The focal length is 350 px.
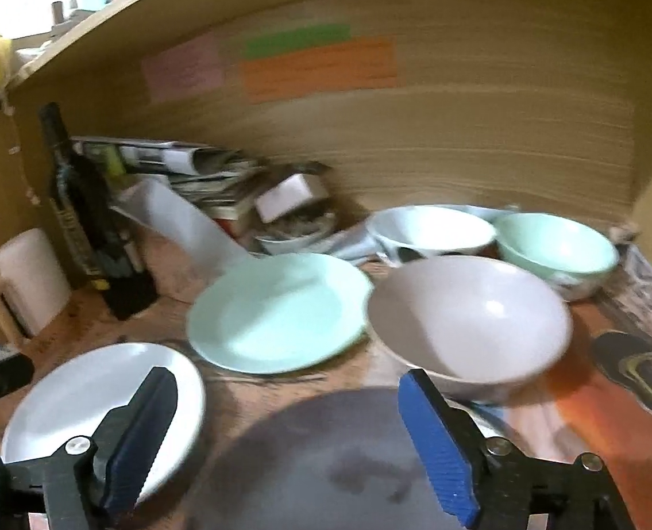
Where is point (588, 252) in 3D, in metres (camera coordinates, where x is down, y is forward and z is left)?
(-0.019, 0.325, -0.303)

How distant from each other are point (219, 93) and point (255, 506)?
19.49 inches

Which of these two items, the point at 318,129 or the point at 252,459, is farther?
the point at 318,129

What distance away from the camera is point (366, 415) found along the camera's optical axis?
0.717ft

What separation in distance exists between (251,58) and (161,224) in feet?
0.831

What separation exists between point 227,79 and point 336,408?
443 millimetres

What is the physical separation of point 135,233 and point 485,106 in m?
0.457

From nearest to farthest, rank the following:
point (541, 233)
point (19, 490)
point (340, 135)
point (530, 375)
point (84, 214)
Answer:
point (19, 490) < point (530, 375) < point (84, 214) < point (541, 233) < point (340, 135)

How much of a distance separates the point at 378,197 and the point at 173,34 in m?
0.366

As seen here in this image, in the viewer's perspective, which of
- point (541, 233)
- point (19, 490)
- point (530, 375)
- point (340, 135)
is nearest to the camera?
point (19, 490)

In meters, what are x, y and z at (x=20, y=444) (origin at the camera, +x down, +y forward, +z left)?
(0.154, 0.191, 0.262)

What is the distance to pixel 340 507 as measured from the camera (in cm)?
17.1

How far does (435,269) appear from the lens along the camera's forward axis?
31.1cm

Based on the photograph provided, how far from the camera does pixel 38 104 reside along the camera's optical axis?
346mm

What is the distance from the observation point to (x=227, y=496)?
0.569 ft

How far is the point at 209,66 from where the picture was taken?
433 millimetres

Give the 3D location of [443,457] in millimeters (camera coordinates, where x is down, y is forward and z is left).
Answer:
(47, 76, -31)

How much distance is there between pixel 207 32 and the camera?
404 millimetres

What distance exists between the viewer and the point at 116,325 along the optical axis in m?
0.401

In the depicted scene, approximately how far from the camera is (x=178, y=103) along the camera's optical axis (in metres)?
0.476

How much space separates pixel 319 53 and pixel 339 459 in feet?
1.416

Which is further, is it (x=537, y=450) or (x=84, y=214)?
(x=84, y=214)
